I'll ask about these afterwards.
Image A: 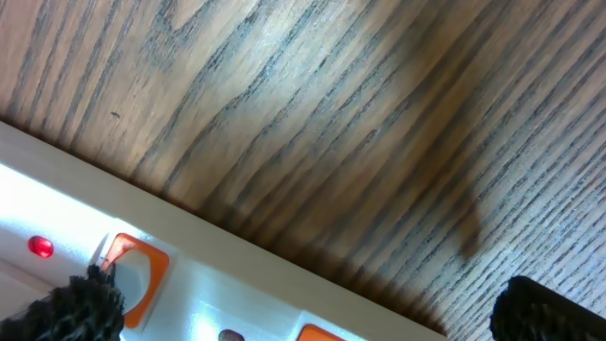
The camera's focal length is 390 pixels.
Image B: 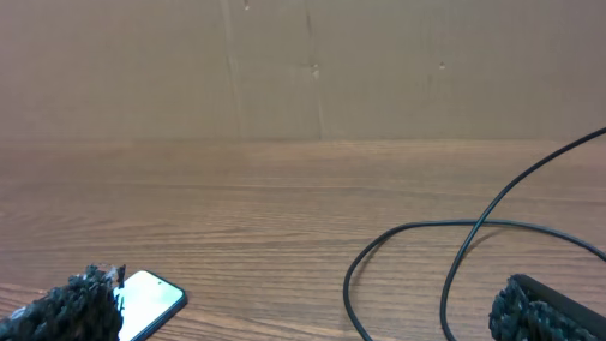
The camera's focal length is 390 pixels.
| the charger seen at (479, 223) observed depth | 39.1 cm |
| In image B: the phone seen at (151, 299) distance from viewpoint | 36.2 cm |
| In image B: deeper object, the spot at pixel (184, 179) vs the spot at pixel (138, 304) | the spot at pixel (184, 179) |
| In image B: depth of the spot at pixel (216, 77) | 66.5 cm |
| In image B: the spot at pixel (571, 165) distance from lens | 49.0 cm |
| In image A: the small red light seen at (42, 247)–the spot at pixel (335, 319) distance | 7.8 cm |
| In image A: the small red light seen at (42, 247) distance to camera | 10.3 cm |
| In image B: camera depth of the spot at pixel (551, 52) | 50.8 cm |
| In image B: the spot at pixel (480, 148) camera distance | 56.4 cm |
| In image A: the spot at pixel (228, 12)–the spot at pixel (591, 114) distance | 9.5 cm |
